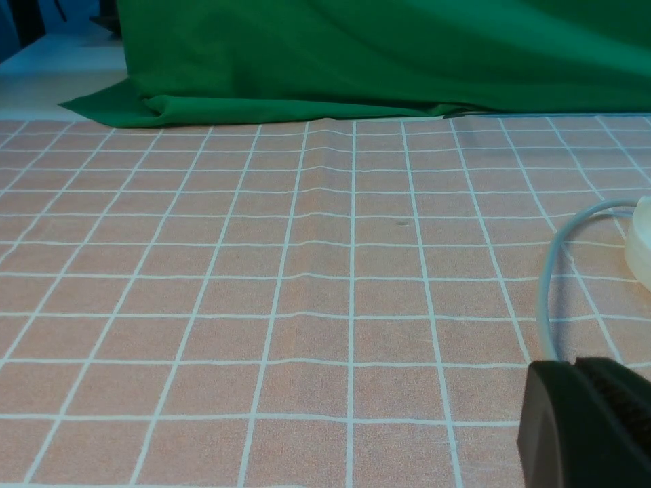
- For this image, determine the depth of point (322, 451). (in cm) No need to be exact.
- Depth: 28 cm.
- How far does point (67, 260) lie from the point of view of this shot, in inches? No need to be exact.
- 17 in or so.
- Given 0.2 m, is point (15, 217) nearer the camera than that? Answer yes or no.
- No
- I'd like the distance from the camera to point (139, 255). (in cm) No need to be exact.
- Estimated at 43 cm.
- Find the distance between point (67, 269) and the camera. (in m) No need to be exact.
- Its depth is about 0.42 m.
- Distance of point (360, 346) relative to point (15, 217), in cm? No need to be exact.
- That's roughly 30 cm.
